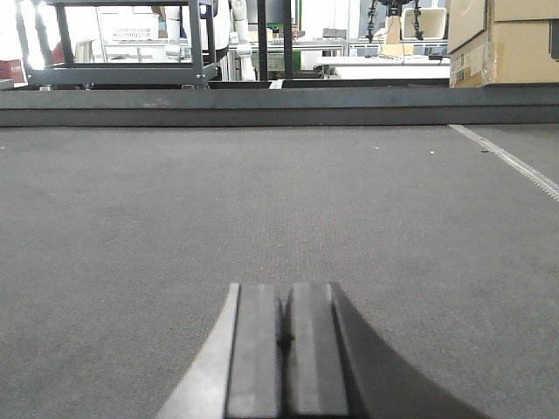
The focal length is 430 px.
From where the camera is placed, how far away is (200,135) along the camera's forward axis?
0.889 meters

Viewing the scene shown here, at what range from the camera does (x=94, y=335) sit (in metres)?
0.329

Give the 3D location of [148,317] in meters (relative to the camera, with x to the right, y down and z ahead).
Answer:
(-0.106, 0.099, 0.348)

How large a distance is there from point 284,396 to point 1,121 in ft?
3.615

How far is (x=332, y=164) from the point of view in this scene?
70.2 centimetres

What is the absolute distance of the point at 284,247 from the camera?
1.478 feet

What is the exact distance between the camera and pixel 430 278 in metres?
0.392

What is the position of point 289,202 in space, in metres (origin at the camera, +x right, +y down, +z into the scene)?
(0.012, 0.010, 0.563)

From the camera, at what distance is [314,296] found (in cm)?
10.5

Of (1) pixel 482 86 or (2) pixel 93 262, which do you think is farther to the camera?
(1) pixel 482 86

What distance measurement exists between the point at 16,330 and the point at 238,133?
0.619 metres

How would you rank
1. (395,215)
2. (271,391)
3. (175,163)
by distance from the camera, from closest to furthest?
(271,391)
(395,215)
(175,163)

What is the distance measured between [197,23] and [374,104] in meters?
0.902

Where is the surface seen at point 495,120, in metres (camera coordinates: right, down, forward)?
(0.453, -0.156, 0.919)

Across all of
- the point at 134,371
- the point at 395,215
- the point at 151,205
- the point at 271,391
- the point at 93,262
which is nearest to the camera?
the point at 271,391

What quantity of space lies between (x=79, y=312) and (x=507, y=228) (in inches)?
17.16

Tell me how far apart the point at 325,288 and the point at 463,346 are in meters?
0.250

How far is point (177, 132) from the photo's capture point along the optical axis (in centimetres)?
91.5

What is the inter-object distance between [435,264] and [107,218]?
374mm

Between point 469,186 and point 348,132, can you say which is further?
point 348,132

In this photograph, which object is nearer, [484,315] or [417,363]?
[417,363]

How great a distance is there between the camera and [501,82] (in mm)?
869

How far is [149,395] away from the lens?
27.5 cm
